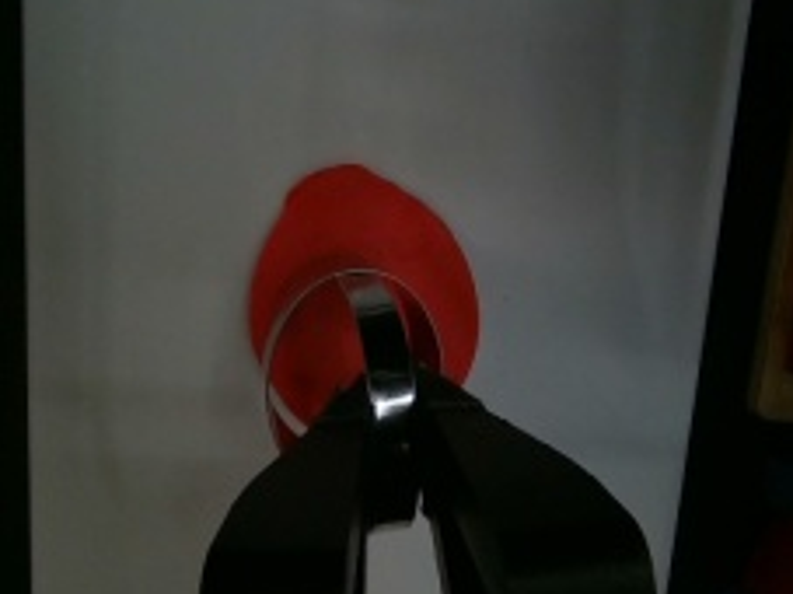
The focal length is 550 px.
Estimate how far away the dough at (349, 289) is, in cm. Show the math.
Actual size ~ 9.2 cm
Opposite edges: (250, 326), (460, 250)
Apparent size = sqrt((460 - 250)**2 + (326 - 250)**2) = 223 px
Distance from the camera = focal length * actual size / apparent size = 550 * 9.2 / 223 = 22.7 cm
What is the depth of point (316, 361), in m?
0.22
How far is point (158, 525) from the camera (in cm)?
23.1
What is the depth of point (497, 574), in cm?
7.6
